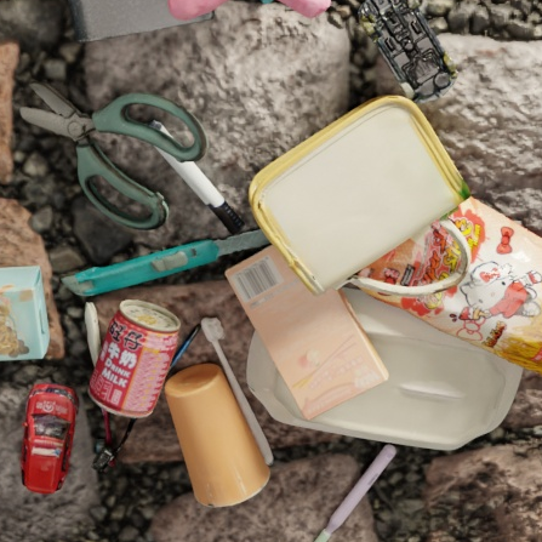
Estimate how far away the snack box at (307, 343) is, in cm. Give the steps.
Opposite edges: (263, 249), (349, 400)
True size ≈ 15.8 cm
Size in pixels = √((349 - 263)² + (400 - 249)²) = 174 px
Focal length ≈ 1110 px
Distance from the camera = focal length · true size / size in pixels = 1110 · 15.8 / 174 = 100.8 cm
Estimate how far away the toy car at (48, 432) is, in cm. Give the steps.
Opposite edges: (54, 383), (41, 494)
True size ≈ 11.0 cm
Size in pixels = √((54 - 41)² + (494 - 383)²) = 112 px
Distance from the camera = focal length · true size / size in pixels = 1110 · 11.0 / 112 = 109.0 cm
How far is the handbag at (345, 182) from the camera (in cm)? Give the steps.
Opposite edges: (270, 243), (437, 136)
True size ≈ 17.2 cm
Size in pixels = √((437 - 270)² + (243 - 136)²) = 198 px
Distance from the camera = focal length · true size / size in pixels = 1110 · 17.2 / 198 = 96.4 cm
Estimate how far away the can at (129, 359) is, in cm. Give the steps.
Opposite edges: (154, 303), (113, 413)
True size ≈ 11.0 cm
Size in pixels = √((154 - 113)² + (413 - 303)²) = 117 px
Distance from the camera = focal length · true size / size in pixels = 1110 · 11.0 / 117 = 104.4 cm
